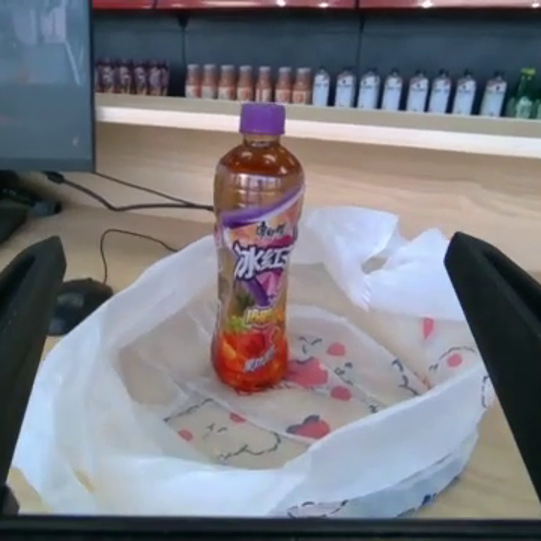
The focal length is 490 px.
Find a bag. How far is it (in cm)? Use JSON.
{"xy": [105, 406], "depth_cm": 31.6}
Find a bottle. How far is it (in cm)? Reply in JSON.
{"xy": [256, 247], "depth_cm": 32.2}
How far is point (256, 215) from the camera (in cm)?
31.2
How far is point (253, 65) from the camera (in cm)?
208.5
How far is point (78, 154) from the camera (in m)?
0.60
